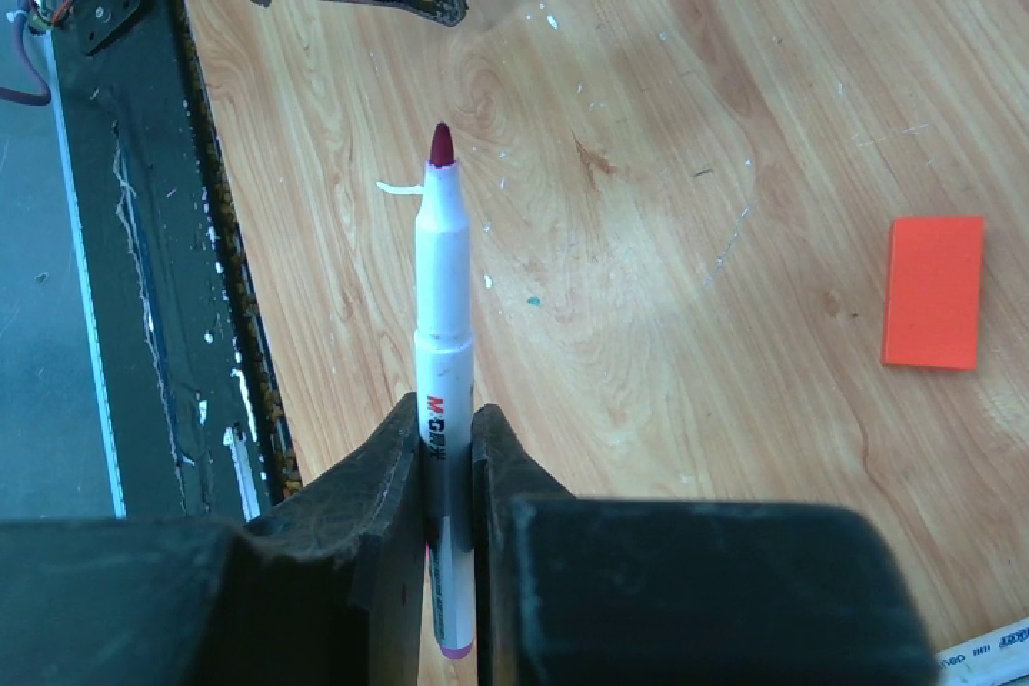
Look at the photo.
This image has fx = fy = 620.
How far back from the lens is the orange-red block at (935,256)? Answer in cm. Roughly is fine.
It's roughly 20cm from the lens.
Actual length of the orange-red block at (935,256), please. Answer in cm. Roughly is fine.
It's 5cm long.
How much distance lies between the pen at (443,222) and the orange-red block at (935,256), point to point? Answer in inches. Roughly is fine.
About 7in.
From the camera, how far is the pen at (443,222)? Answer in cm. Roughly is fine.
Estimated at 10cm.
